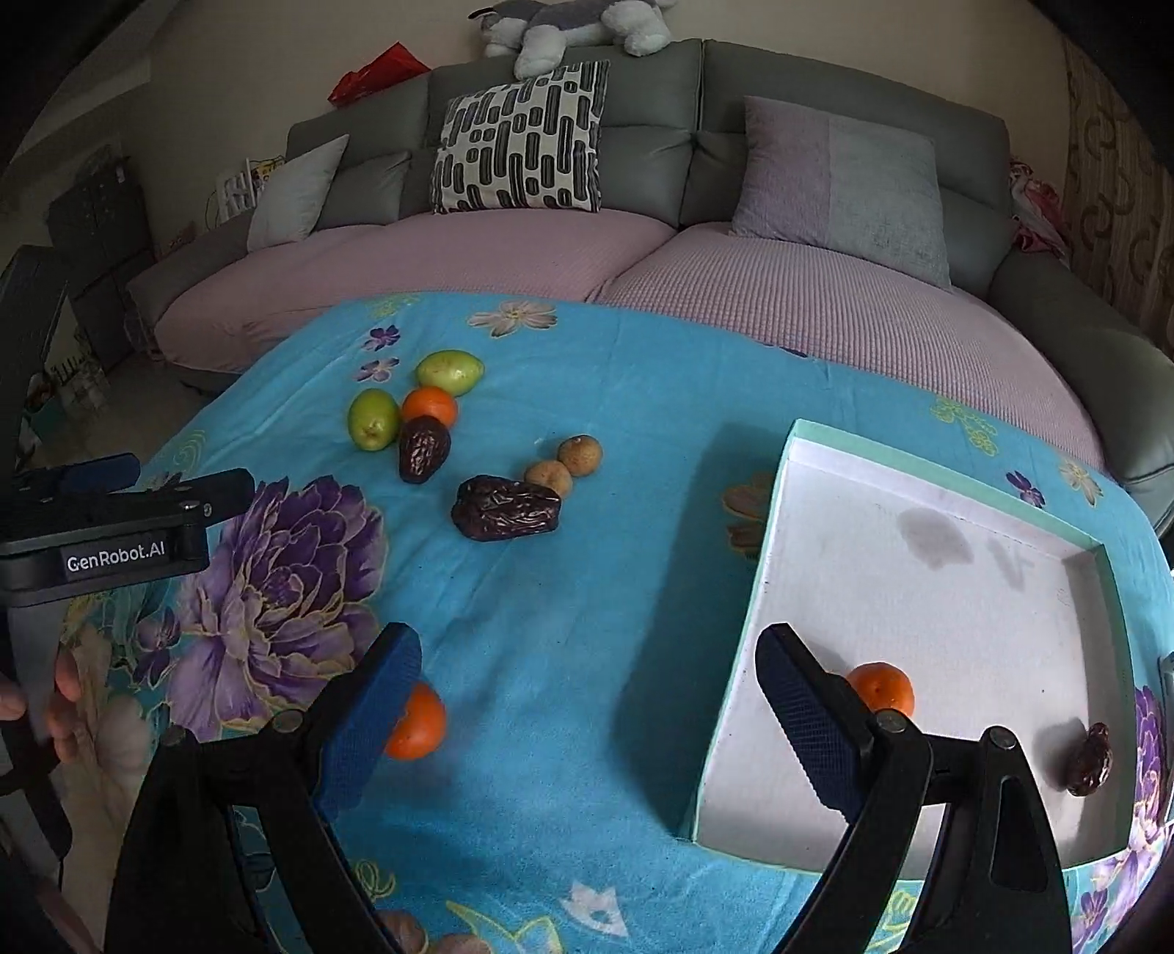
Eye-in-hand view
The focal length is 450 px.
Based on the photo, the length of the dark date at pixel column 495, row 508 is estimated at 2 in.
Of the orange at pixel column 417, row 733 and the dark date at pixel column 495, row 508, the one with the larger depth is the dark date.
The orange at pixel column 417, row 733 lies at a distance from the dark date at pixel column 495, row 508 of about 5 in.
